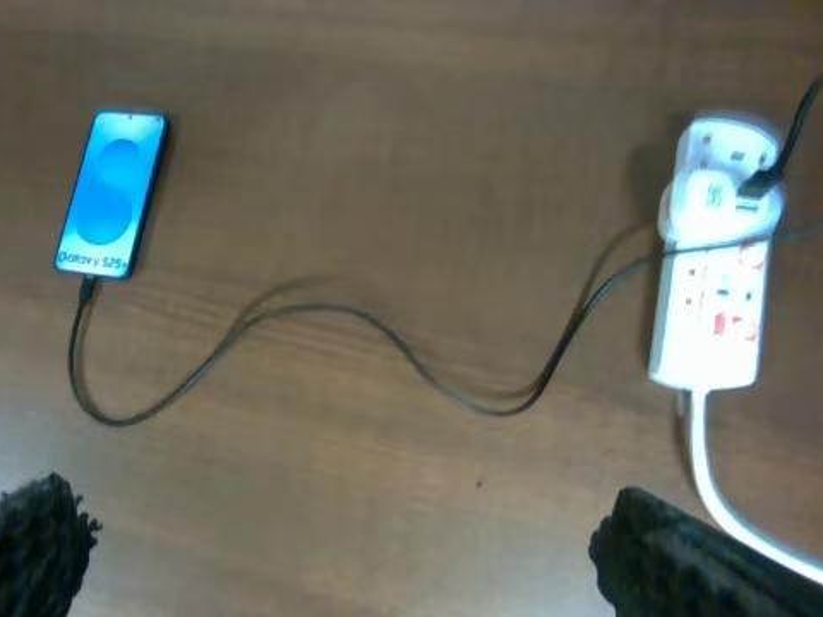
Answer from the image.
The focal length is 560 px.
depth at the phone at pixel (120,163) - 51.0 centimetres.
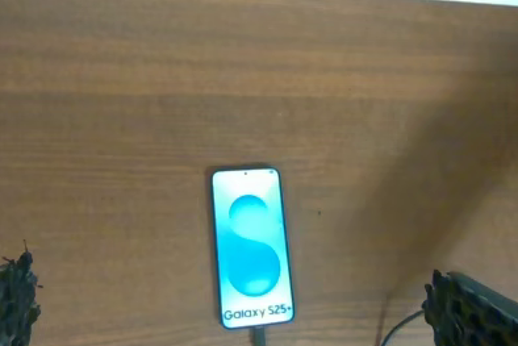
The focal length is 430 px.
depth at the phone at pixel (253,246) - 44.3 centimetres.
